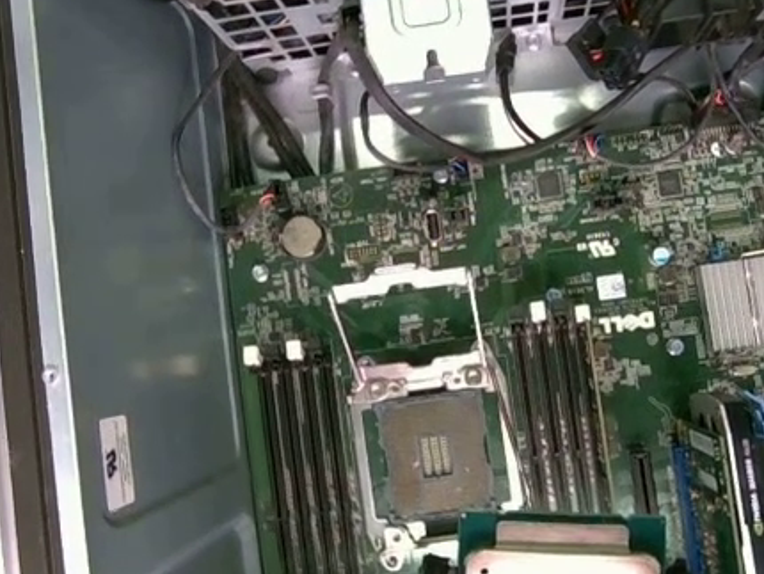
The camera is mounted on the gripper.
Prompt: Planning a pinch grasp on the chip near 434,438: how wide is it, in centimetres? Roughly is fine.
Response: 5

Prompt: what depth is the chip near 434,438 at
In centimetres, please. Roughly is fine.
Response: 34

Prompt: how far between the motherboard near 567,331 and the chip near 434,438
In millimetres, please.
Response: 81

